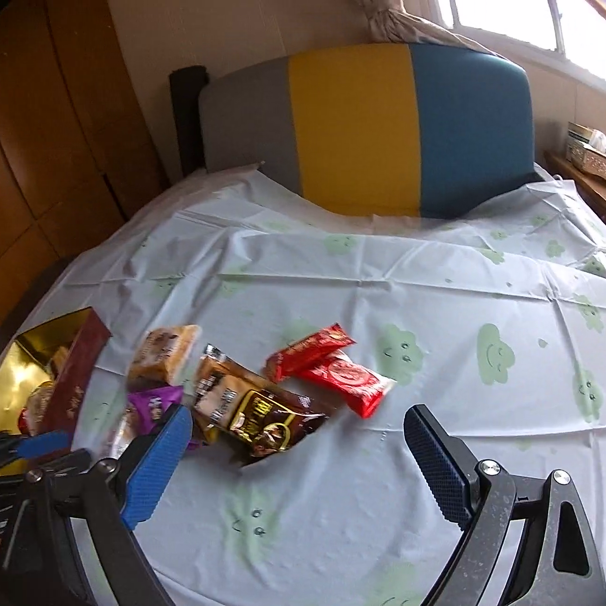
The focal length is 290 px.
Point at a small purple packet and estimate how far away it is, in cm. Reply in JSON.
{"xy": [150, 402], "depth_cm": 22.0}
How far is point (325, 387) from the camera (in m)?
0.229
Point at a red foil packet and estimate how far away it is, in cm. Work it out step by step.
Position in the image: (316, 346)
Opposite edges: (266, 373), (345, 333)
Size in pixels = √((345 - 266)² + (373 - 333)²) = 89 px
Physical size ≈ 7.9 cm
Depth = focal length · physical size / size in pixels = 290 · 7.9 / 89 = 25.7 cm
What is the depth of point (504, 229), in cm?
52.7
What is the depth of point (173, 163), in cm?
124.6
